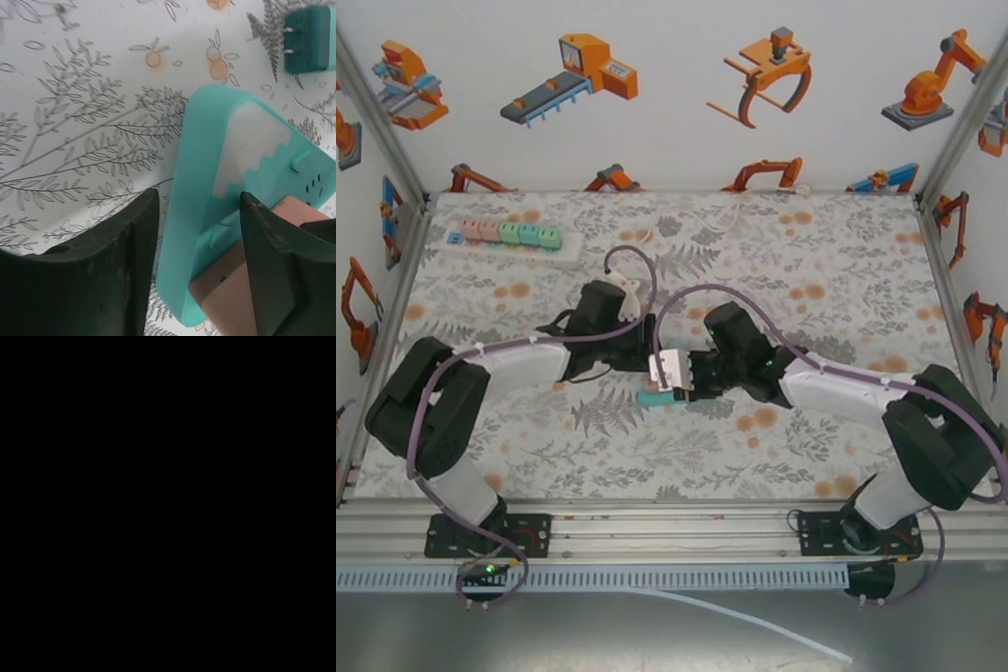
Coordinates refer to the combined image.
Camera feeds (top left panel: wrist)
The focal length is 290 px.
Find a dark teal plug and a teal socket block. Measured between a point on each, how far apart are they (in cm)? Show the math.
Dark teal plug: at (320, 38), depth ~ 18.1 cm
Teal socket block: at (214, 152), depth ~ 13.4 cm
Gap in the image plane ~ 10.2 cm
Depth gap = 18.1 - 13.4 = 4.7 cm
Distance = sqrt(gap in the image plane**2 + depth gap**2) = sqrt(10.2**2 + 4.7**2) = 11.2 cm
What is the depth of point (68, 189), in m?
0.147
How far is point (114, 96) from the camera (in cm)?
15.1
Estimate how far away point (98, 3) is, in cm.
13.9
